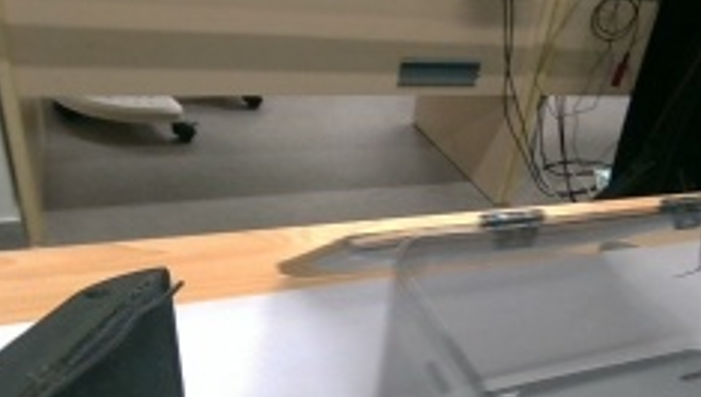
Question: The point at (46, 153) vs the point at (532, 4): how much deeper into the scene is the first?
Answer: 31.6 cm

Question: How far is the point at (445, 380) from where the picture was taken?
Answer: 20.0 cm

Question: The point at (425, 380) and the point at (365, 317): which is further from the camera?
Answer: the point at (365, 317)

Question: Checking: how far is the point at (392, 320) from my camera right now?
Answer: 24.1 cm

Question: For this image, determine the depth of the point at (195, 279).
Answer: 40.3 cm

Question: Say how far the point at (532, 4) is from the point at (46, 153).
Answer: 130.3 cm

